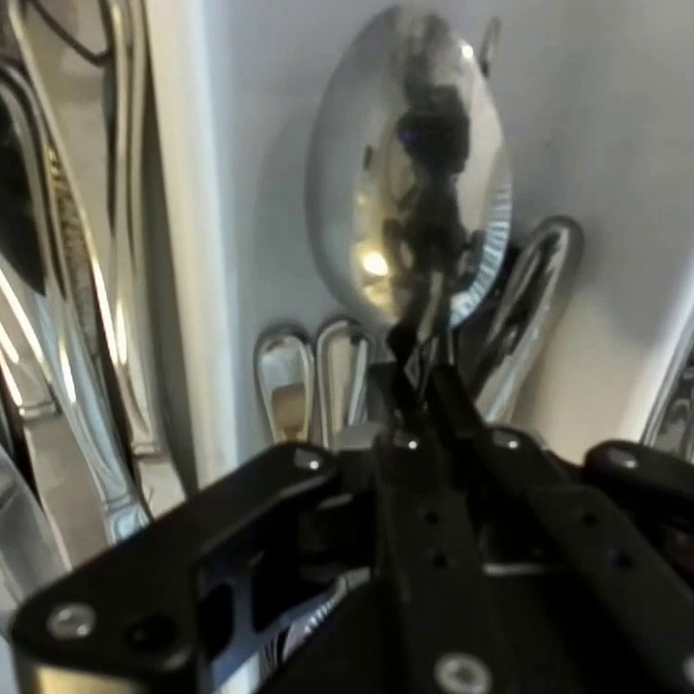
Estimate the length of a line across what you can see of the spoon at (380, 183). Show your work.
Actual size ≈ 4.3 cm
Edges: (308, 181), (511, 188)
Apparent size = √((511 - 308)² + (188 - 181)²) = 203 px
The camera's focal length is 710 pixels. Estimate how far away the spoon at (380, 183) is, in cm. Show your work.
Depth = focal length × actual size / apparent size = 710 × 4.3 / 203 = 15.0 cm
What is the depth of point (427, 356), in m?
0.170
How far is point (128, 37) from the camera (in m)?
0.125
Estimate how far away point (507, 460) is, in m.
0.123
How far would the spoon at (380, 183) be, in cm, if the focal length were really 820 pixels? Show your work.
Depth = focal length × actual size / apparent size = 820 × 4.3 / 203 = 17.4 cm
